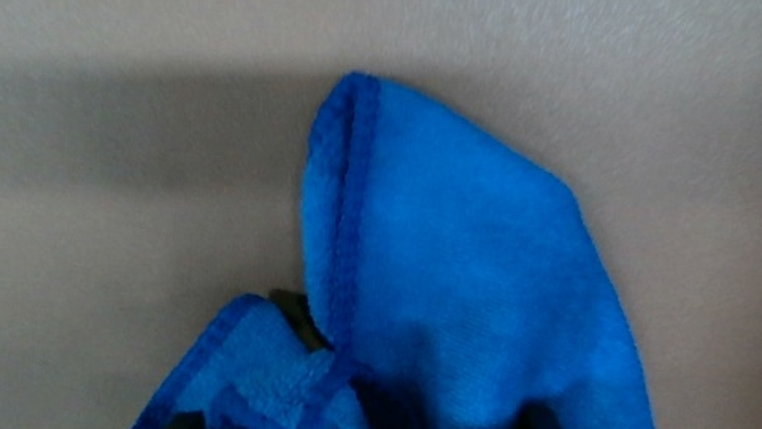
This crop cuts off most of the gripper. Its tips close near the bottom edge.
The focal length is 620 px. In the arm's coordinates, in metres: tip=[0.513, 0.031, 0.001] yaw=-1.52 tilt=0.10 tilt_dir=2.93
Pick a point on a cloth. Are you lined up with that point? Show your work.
Cloth: pixel (462, 297)
Going straight down, the gripper lands at: (364, 428)
Gap right in the picture ≈ 0.024 m
Gap up in the picture ≈ 0.043 m
Picture right, in the arm's axes = (cos(yaw), sin(yaw)) = (cos(-1.52), sin(-1.52)) = (0.051, -0.999)
Picture up, in the arm's axes = (-sin(yaw), cos(yaw)) = (0.999, 0.051)
Move = gap right × picture right + gap up × picture up = 0.024 × (0.051, -0.999) + 0.043 × (0.999, 0.051) = (0.044, -0.022) m
New position = tip + move = (0.513, 0.031) + (0.044, -0.022) = (0.557, 0.009) m
Length of the move = √(0.044² + (-0.022)²) = 0.049 m
Lined up (within 0.02 m)? 0.049 ≥ 0.02, so no
